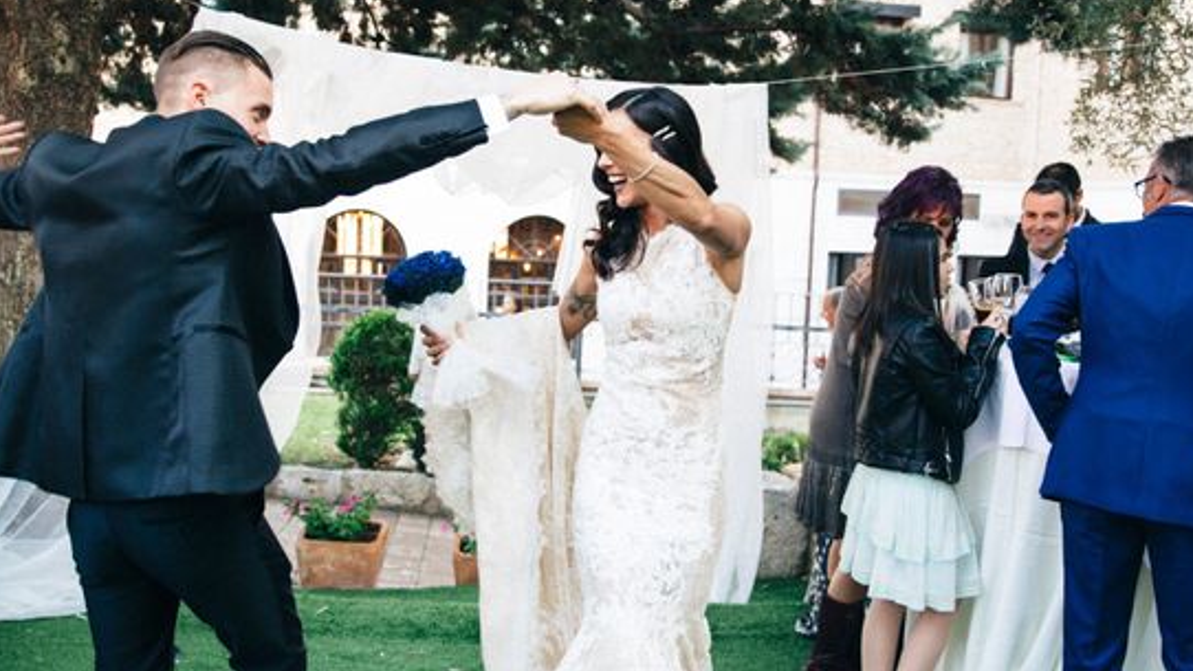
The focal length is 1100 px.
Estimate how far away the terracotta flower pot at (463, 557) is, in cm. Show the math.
Edges: (463, 535), (465, 586)
True span: about 26.8 cm
Apparent span = sqrt((465 - 463)^2 + (586 - 535)^2) = 51 px
Distance = focal length * true span / apparent span = 1100 * 26.8 / 51 = 578.0 cm
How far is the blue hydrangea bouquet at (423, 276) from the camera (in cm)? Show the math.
Edges: (381, 293), (464, 266)
True span: about 25.7 cm
Apparent span = sqrt((464 - 381)^2 + (293 - 266)^2) = 87 px
Distance = focal length * true span / apparent span = 1100 * 25.7 / 87 = 324.9 cm
